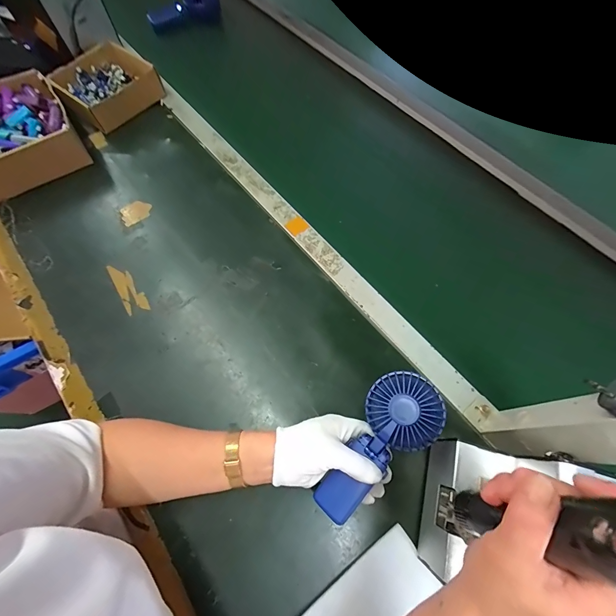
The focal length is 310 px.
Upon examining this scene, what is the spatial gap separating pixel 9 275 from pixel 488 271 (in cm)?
85.4

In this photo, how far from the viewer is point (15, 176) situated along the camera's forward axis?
0.515 meters

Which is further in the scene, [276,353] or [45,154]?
[45,154]

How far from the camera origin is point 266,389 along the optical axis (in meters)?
0.416

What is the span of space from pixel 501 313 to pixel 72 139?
86.9cm

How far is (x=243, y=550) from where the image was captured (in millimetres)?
339

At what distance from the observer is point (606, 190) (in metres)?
0.750

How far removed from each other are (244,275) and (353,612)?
0.435 metres

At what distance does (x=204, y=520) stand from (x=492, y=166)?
75.3cm

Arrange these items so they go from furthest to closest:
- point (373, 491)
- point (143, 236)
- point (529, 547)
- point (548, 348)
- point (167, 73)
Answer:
point (167, 73) → point (548, 348) → point (143, 236) → point (373, 491) → point (529, 547)

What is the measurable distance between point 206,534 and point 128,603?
0.498 ft

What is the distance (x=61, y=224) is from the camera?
20.76 inches

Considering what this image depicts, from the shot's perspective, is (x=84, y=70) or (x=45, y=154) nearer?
(x=45, y=154)

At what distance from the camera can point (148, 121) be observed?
2.040 ft

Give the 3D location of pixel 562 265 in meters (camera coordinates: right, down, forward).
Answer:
(0.469, -0.076, 0.566)

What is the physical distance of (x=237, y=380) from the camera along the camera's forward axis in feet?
1.375

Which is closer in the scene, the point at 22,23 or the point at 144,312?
the point at 144,312

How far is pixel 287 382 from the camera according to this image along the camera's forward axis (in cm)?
41.9

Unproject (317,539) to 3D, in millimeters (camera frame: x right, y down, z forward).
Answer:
(11, 267, 347)

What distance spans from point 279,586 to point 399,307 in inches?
20.58

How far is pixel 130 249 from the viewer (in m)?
0.513

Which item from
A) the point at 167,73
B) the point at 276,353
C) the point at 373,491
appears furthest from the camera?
the point at 167,73

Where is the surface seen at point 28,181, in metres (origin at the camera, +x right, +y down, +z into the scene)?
(-0.484, -0.219, 0.530)
